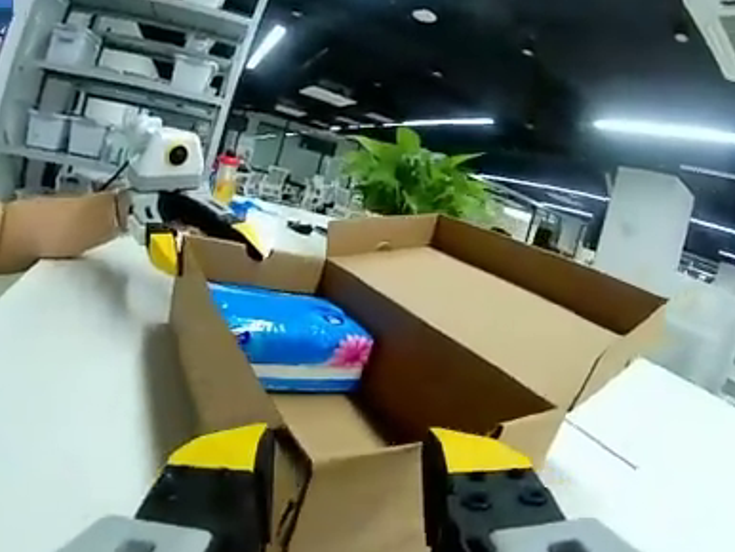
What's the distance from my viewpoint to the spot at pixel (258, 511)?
74 mm
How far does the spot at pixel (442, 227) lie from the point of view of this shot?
472 mm
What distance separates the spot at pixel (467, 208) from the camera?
854 mm
